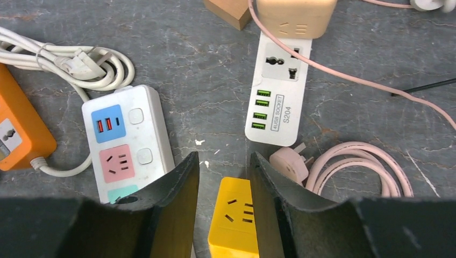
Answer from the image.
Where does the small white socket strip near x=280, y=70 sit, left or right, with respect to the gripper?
right
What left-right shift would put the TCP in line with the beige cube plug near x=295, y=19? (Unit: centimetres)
5.4 cm to the right
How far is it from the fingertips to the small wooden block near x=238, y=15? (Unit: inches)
6.1 in
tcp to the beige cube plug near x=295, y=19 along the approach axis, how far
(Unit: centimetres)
9.7 cm
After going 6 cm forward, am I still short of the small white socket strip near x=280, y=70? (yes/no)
yes
